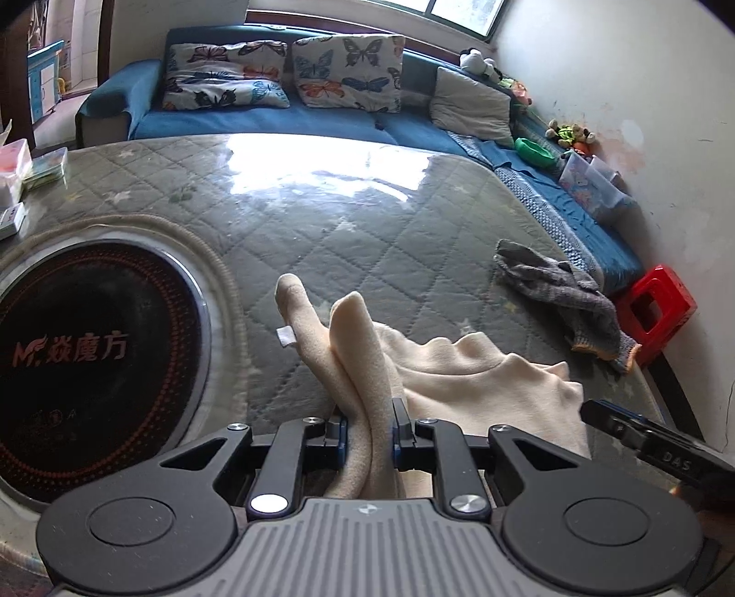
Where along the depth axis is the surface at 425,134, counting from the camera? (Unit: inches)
61.5
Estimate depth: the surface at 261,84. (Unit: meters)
1.246
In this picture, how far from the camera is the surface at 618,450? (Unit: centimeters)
25.7
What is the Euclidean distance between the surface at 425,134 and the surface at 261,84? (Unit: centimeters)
86.5
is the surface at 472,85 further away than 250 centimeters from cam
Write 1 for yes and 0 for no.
0
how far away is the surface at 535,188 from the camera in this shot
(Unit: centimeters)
151.8
